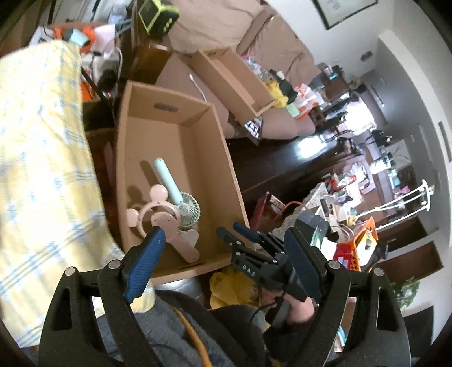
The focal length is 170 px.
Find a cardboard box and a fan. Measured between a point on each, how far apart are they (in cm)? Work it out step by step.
Cardboard box: pixel (251, 89), depth ~ 75.9 cm
Fan: pixel (184, 201), depth ~ 36.8 cm
Difference across the image ~ 53.8 cm
Depth difference = 75.9 - 36.8 = 39.1 cm
Total distance = sqrt(difference across the image**2 + depth difference**2) = sqrt(53.8**2 + 39.1**2) = 66.5 cm
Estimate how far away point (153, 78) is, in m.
0.354
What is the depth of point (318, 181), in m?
1.595
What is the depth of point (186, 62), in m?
0.606
